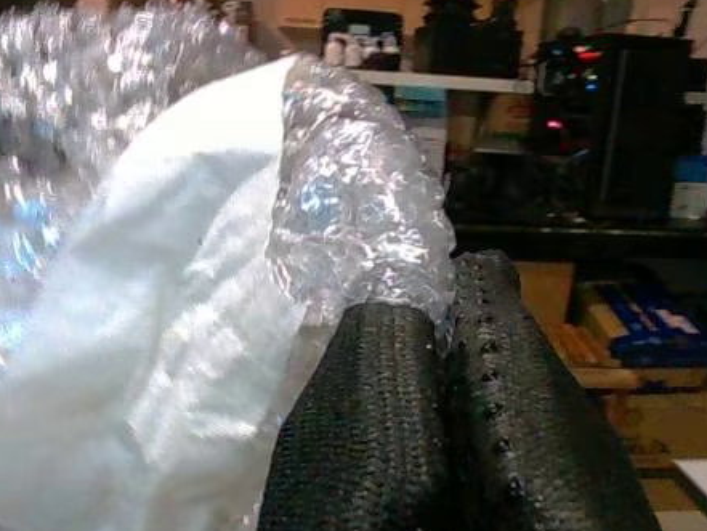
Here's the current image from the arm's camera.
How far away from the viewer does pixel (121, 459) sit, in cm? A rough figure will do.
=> 11 cm
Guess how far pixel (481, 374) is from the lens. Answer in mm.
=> 74 mm
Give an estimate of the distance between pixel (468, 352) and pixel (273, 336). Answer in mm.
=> 28 mm
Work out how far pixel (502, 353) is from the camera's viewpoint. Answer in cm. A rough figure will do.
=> 8 cm
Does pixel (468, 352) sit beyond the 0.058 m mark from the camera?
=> yep
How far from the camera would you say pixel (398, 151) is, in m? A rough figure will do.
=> 0.11 m
